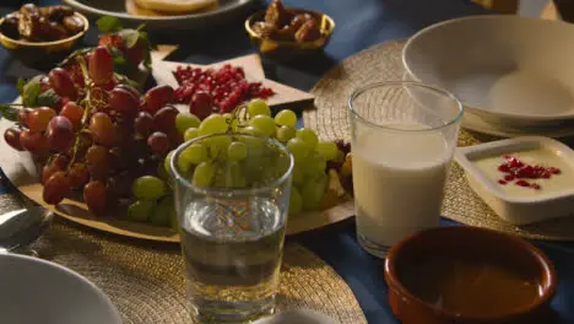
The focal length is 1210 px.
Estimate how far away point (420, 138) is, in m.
0.86
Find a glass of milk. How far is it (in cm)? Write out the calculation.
Position in the image: (400, 158)
Endpoints: (383, 257), (412, 82)
Size in the image = √((412 - 383)² + (257 - 82)²) = 177 px
Actual size ≈ 12.8 cm
Depth = focal length × actual size / size in the image = 1210 × 12.8 / 177 = 87.5 cm
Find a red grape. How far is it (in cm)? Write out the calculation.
Position in the image: (101, 65)
Endpoints: (101, 47), (102, 84)
Size in the image = √((102 - 101)² + (84 - 47)²) = 37 px
Actual size ≈ 2.9 cm
Depth = focal length × actual size / size in the image = 1210 × 2.9 / 37 = 94.8 cm
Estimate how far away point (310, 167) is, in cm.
92.1
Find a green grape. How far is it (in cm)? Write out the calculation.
Position in the image: (314, 193)
Endpoints: (306, 209), (323, 174)
Size in the image = √((323 - 306)² + (209 - 174)²) = 39 px
Actual size ≈ 2.9 cm
Depth = focal length × actual size / size in the image = 1210 × 2.9 / 39 = 90.0 cm
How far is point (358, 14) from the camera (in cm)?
131.1
